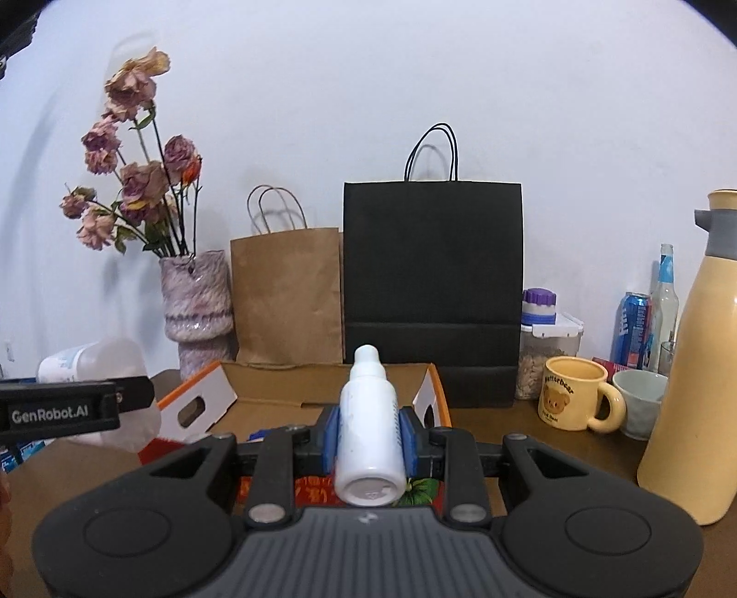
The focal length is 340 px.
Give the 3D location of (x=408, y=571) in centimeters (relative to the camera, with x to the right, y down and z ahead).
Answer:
(0.6, 3.6, 4.2)

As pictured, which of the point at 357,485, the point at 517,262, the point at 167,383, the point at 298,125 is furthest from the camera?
the point at 167,383

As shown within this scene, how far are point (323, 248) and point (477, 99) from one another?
15.23 inches

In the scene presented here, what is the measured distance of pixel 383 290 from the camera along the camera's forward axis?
1.564ft

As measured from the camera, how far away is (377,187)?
0.45m

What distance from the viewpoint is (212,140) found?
0.56 m

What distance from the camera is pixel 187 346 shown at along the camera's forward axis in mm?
545

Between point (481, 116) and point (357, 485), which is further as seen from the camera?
point (481, 116)

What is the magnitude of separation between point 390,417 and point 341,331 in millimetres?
428

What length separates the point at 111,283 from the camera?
67.3 cm

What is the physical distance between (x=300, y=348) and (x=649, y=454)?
1.699 ft

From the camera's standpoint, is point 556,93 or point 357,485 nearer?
point 357,485

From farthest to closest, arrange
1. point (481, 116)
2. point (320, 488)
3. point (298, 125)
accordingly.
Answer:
point (298, 125), point (481, 116), point (320, 488)

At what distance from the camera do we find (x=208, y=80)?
51.8cm

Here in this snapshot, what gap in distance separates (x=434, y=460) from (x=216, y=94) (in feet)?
2.50

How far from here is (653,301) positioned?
48.4cm

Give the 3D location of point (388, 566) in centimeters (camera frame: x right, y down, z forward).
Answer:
(0.3, 3.6, 4.3)

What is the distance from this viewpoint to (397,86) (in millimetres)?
491

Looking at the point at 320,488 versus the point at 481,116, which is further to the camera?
the point at 481,116

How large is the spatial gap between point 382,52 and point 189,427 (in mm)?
694

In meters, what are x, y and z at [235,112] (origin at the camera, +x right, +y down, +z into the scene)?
(-0.267, -0.433, 0.535)

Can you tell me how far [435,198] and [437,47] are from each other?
0.34 m

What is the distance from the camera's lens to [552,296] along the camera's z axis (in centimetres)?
45.4
